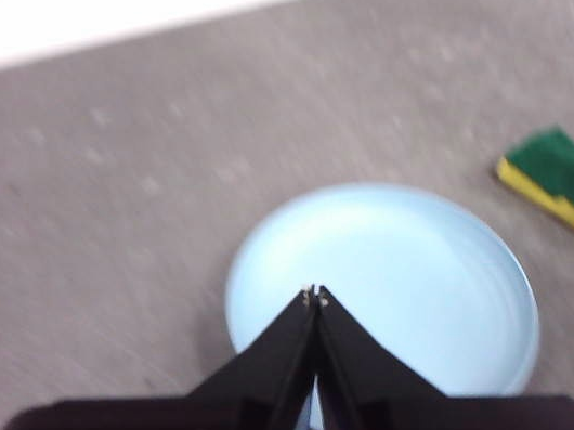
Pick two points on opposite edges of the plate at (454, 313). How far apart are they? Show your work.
Physical size ≈ 20.9 cm
Edge pixels: (239, 252), (536, 313)
Apparent size = sqrt((536 - 239)^2 + (313 - 252)^2) = 303 px
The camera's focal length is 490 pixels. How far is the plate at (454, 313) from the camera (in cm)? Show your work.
Distance = focal length * physical size / apparent size = 490 * 20.9 / 303 = 33.8 cm
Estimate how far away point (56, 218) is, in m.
0.433
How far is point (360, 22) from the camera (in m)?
0.710
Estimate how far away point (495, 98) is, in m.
0.552
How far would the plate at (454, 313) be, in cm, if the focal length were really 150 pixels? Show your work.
Distance = focal length * physical size / apparent size = 150 * 20.9 / 303 = 10.3 cm
